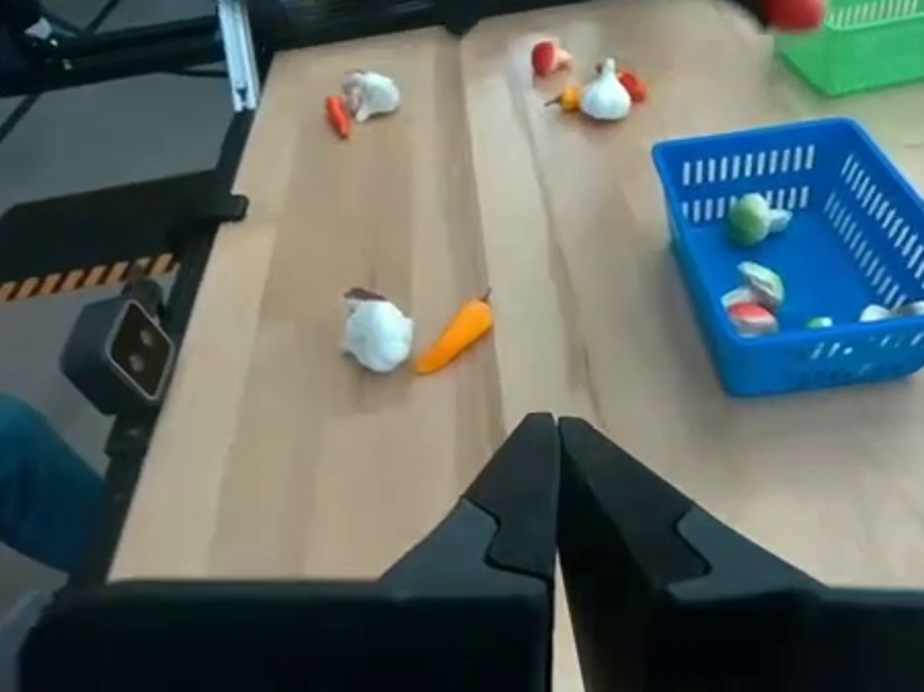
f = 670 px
Q1. If we only count the gripper's forward direction, how far is the blue basket @ (867,251) from the fingertips? Roughly is fine.
A1. Approximately 25 cm.

Q2. so is the orange carrot @ (475,319) left of the tool tip or what
True or false?
A2. True.

Q3. Is the blue basket @ (867,251) leftward or rightward of the gripper?
A3. Right.

